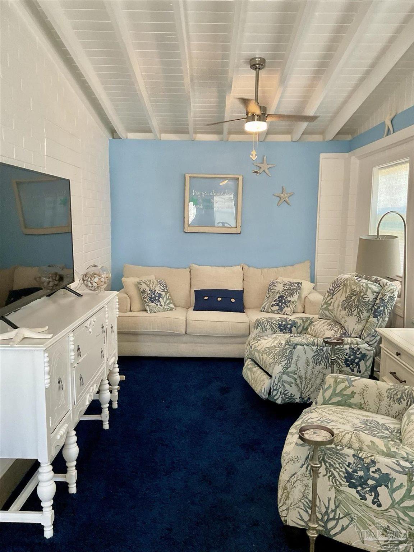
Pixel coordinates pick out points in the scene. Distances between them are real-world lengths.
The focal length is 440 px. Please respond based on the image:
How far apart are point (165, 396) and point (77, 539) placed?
5.40 ft

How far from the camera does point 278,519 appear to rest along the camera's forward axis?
7.06 feet

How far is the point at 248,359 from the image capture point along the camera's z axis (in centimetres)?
368

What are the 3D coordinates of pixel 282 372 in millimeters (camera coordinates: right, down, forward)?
(535, 683, 3098)

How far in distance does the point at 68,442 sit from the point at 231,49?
2911 millimetres

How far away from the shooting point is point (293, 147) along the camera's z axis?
5.37 metres

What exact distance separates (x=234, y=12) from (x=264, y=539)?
308cm

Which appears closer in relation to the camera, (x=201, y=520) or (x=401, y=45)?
(x=201, y=520)

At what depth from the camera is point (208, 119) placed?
4.96 meters

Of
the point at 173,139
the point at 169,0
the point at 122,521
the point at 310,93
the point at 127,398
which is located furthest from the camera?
the point at 173,139

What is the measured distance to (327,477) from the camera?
1720 millimetres

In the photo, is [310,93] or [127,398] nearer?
[127,398]

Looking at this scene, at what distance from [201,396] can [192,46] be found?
281cm

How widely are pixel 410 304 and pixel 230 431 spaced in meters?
1.92

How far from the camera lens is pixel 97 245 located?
4797 mm

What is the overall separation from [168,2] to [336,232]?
343cm

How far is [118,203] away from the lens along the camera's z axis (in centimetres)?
541

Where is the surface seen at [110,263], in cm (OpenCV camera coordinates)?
(-121, -16, 544)

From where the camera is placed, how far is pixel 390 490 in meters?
1.61

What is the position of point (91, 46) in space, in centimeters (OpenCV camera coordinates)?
(-90, -179, 341)

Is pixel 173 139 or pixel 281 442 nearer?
pixel 281 442

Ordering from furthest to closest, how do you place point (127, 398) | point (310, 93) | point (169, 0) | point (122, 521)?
point (310, 93) → point (127, 398) → point (169, 0) → point (122, 521)

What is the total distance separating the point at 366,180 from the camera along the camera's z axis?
484 cm
